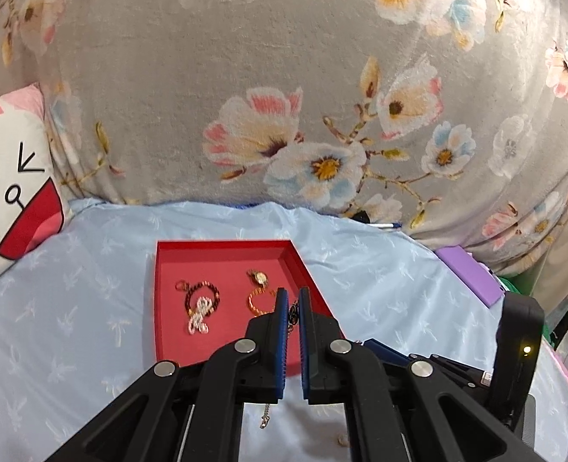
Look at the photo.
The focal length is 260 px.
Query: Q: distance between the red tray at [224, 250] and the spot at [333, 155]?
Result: 29.1 cm
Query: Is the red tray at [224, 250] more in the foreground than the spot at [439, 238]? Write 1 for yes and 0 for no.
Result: 1
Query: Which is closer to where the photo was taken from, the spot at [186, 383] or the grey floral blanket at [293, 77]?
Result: the spot at [186, 383]
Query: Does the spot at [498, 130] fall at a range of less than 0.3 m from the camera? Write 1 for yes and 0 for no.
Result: 0
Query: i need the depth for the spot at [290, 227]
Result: 55.3 cm
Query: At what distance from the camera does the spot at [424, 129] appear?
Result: 49.3 cm
